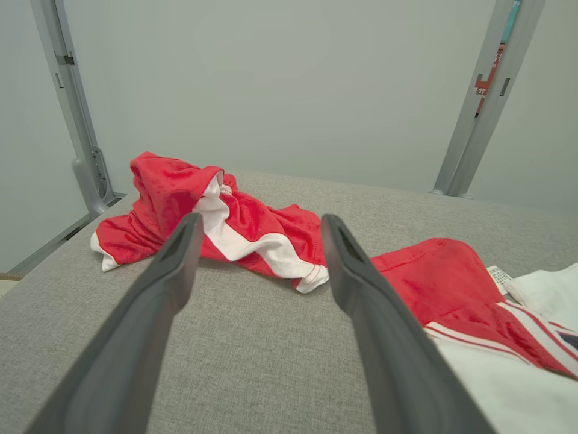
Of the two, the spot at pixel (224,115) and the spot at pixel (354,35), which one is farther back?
The spot at pixel (224,115).
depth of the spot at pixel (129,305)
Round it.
7 cm.
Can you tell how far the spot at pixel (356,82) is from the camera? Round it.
64 cm.
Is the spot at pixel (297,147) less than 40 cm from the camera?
No.
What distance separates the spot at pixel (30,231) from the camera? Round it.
62 cm.
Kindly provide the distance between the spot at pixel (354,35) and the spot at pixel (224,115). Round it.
33 cm.
